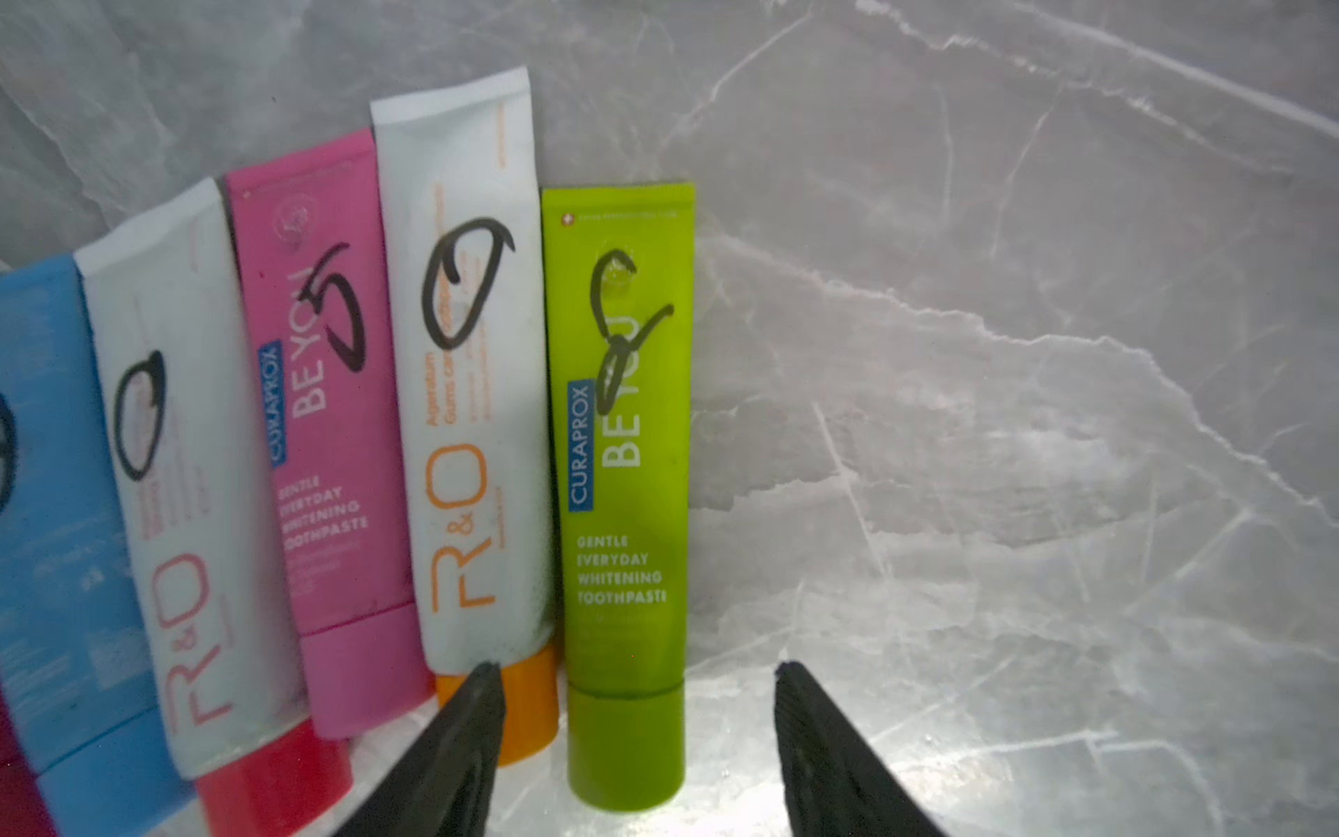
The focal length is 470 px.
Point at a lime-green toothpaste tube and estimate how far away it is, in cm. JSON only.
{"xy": [626, 471], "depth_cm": 11.1}
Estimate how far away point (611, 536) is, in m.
0.110
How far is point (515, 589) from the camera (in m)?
0.108
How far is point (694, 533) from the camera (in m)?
0.135
